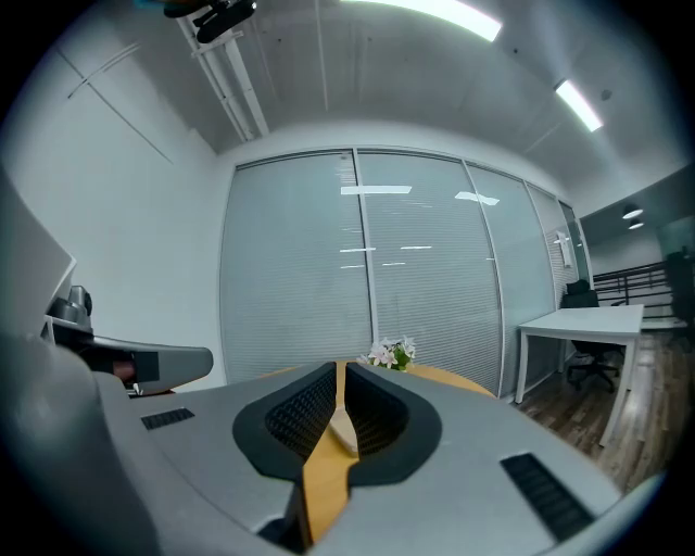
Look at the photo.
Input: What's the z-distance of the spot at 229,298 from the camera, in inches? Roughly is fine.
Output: 35
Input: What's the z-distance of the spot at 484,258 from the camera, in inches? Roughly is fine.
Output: 38
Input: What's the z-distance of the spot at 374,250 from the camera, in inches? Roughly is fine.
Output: 38
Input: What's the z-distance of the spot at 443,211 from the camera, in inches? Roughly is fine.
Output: 39
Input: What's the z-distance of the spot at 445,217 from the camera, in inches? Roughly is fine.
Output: 39
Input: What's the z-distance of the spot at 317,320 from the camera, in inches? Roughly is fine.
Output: 36
